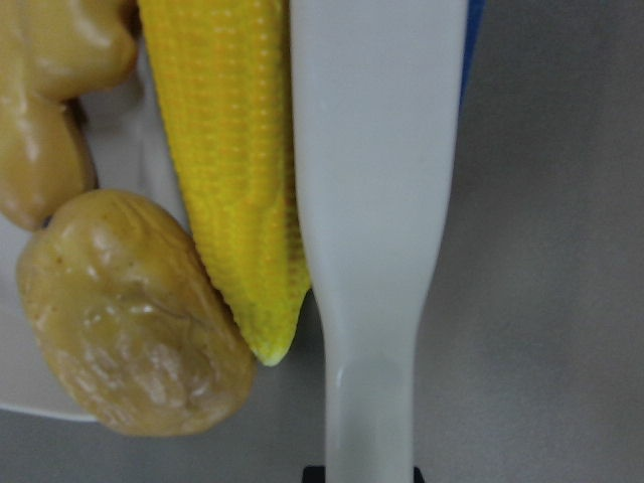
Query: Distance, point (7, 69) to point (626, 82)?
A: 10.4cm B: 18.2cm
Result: B: 18.2cm
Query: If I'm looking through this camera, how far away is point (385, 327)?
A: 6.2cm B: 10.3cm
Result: B: 10.3cm
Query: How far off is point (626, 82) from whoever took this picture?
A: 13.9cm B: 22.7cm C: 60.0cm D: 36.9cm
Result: A: 13.9cm
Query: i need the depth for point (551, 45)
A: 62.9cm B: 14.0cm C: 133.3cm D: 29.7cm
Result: B: 14.0cm
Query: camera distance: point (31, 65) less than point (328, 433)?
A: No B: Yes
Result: A: No
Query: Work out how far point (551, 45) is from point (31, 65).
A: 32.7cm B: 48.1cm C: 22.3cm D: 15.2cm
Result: D: 15.2cm
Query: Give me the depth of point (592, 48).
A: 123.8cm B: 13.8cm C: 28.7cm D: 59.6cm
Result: B: 13.8cm
